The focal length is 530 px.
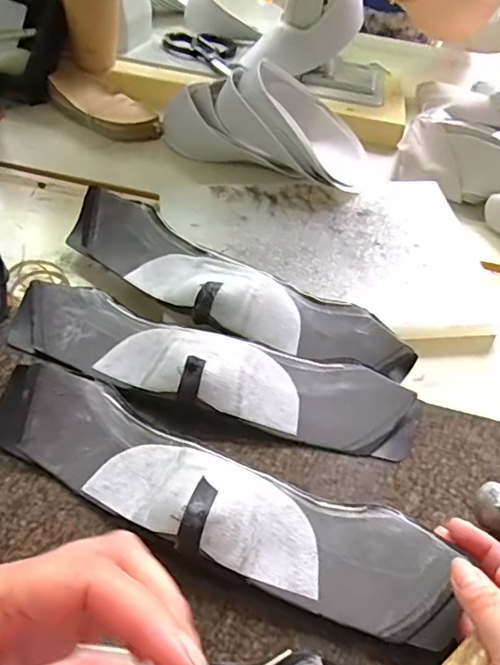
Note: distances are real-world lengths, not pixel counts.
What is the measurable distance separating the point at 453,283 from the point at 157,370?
289mm

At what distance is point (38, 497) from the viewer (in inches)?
13.56

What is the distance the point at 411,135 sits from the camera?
0.596 meters

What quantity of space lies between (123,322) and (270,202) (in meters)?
0.198

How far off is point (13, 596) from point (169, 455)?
7.59 inches

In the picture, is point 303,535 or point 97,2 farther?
point 97,2

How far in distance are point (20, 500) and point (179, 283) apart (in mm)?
197

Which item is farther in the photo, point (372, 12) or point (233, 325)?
point (372, 12)

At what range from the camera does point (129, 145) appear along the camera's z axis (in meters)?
0.610

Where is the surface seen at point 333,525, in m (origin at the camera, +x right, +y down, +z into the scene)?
(0.054, 0.124, 0.343)

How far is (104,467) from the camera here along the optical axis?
0.358 metres

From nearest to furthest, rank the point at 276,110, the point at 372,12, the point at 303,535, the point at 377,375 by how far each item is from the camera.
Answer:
1. the point at 303,535
2. the point at 377,375
3. the point at 276,110
4. the point at 372,12

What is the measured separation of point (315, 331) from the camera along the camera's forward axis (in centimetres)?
42.9

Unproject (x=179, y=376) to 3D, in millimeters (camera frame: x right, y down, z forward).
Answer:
(-51, 31, 381)

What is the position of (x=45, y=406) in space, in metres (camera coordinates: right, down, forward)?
(-0.140, 0.050, 0.364)

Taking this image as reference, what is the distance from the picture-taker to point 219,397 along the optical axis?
1.233ft

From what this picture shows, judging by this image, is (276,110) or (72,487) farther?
(276,110)

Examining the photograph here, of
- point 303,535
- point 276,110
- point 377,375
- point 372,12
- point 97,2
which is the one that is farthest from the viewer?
point 372,12

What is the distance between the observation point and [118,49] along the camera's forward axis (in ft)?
2.193

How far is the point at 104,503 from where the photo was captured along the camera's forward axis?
13.54 inches

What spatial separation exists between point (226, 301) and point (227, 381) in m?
0.069

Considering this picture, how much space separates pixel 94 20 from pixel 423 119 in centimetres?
39.9

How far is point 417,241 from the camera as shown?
1.698 ft
